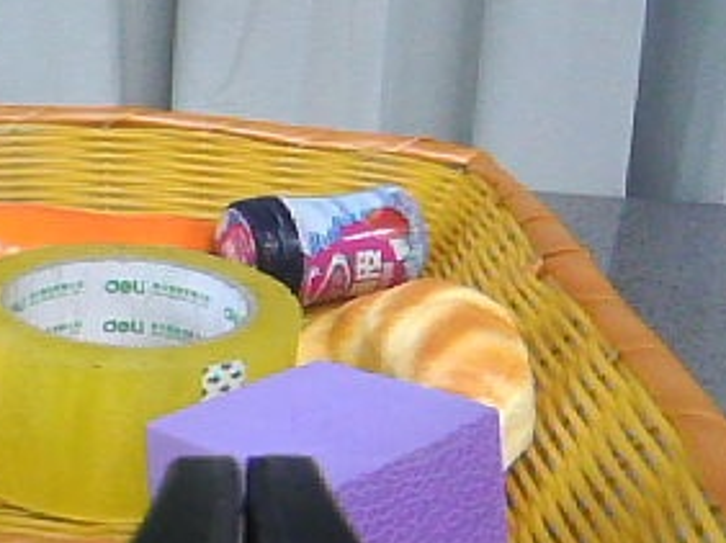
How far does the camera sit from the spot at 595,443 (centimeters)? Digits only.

34.9

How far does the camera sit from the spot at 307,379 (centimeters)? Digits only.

31.1

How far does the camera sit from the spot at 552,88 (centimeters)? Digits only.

73.6

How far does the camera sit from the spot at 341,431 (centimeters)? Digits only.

27.8

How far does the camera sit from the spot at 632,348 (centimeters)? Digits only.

36.3

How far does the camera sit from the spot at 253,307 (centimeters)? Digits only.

39.5

